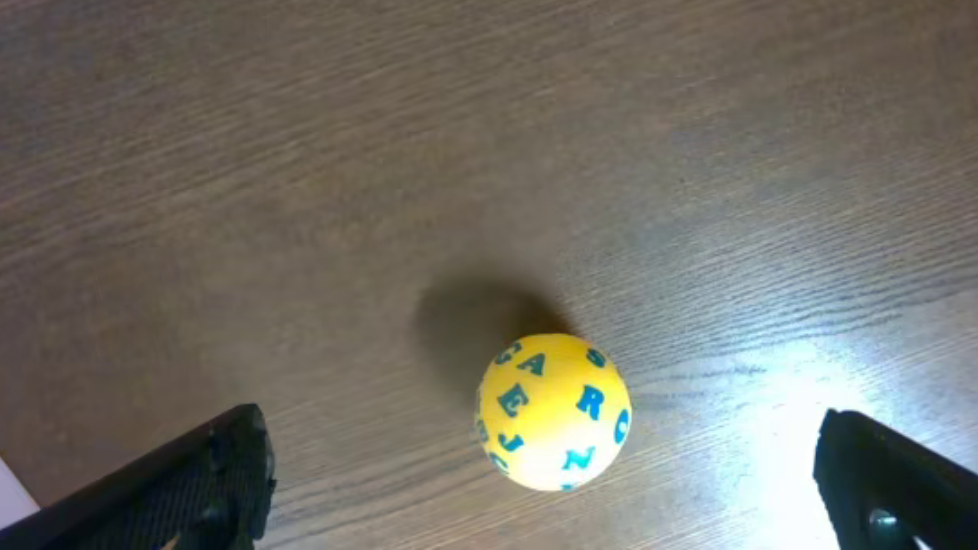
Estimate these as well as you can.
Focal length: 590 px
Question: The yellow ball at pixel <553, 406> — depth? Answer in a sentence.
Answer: The yellow ball at pixel <553, 406> appears at a camera distance of 22.7 centimeters.

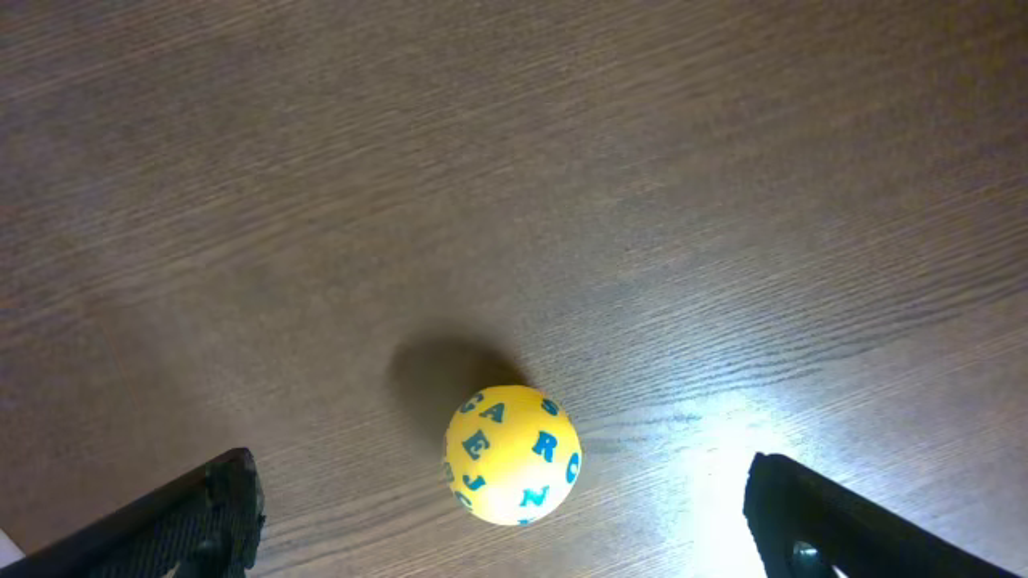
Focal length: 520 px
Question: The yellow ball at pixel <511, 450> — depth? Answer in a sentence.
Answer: The yellow ball at pixel <511, 450> appears at a camera distance of 22.7 centimeters.

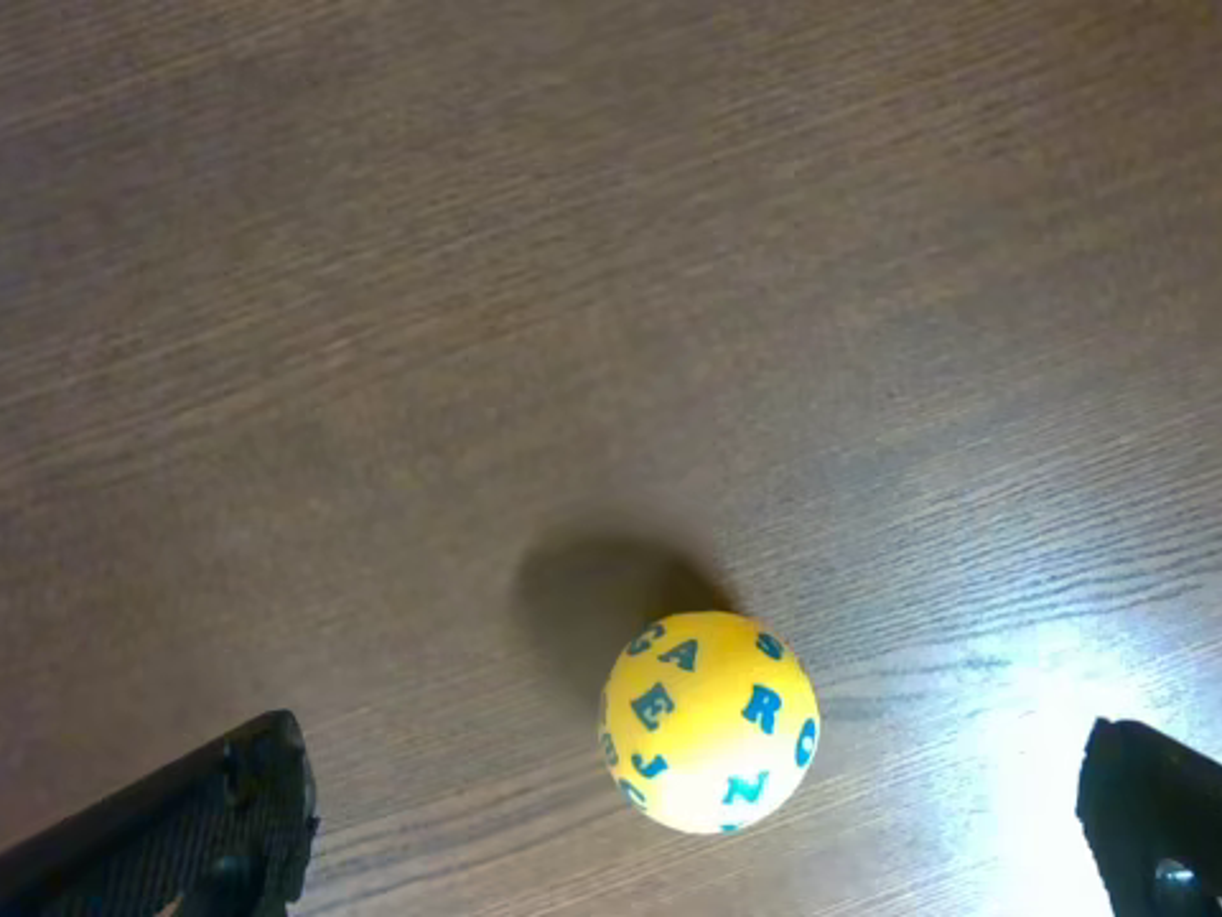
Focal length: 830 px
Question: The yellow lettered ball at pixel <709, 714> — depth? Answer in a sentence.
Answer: The yellow lettered ball at pixel <709, 714> appears at a camera distance of 22.7 centimeters.

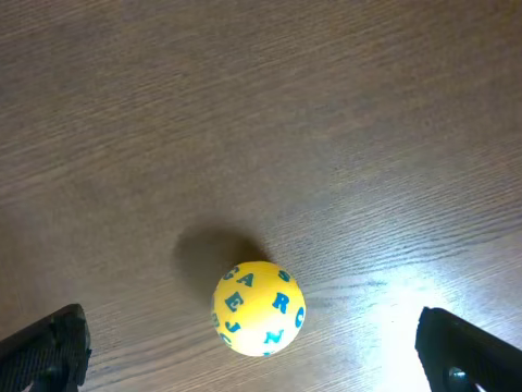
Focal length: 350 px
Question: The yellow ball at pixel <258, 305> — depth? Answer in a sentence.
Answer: The yellow ball at pixel <258, 305> appears at a camera distance of 22.7 centimeters.

